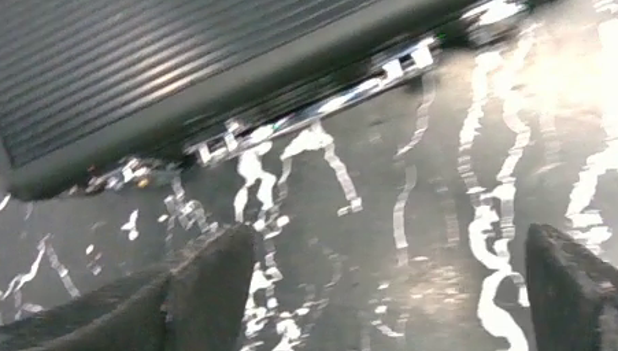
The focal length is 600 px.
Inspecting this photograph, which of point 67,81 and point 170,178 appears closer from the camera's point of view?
point 67,81

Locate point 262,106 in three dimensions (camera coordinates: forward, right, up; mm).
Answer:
(289, -21, 33)

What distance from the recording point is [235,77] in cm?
27.1

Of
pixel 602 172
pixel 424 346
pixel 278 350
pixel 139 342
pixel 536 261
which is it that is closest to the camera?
pixel 139 342

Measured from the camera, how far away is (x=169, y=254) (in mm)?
363

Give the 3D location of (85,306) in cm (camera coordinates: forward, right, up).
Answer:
(9.9, -3.4, -2.0)

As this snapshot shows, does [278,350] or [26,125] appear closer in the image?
[26,125]

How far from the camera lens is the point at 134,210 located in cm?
36.8

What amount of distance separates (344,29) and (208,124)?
0.081 m

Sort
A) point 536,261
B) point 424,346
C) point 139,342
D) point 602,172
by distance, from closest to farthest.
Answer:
point 139,342, point 536,261, point 602,172, point 424,346

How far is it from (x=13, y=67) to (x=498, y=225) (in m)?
0.250

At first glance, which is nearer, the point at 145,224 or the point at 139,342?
the point at 139,342

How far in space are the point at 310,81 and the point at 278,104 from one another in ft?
0.084

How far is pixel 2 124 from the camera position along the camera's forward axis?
1.013 ft

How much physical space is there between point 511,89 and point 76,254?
27.1cm

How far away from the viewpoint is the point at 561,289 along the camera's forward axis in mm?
106

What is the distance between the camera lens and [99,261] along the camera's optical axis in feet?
1.236

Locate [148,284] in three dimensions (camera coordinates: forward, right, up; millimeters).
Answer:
(107, -26, -18)

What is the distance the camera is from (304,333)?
341mm

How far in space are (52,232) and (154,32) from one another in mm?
164

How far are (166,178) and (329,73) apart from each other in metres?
0.134

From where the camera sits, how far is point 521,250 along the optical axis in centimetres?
30.2

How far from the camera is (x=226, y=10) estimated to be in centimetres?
27.1
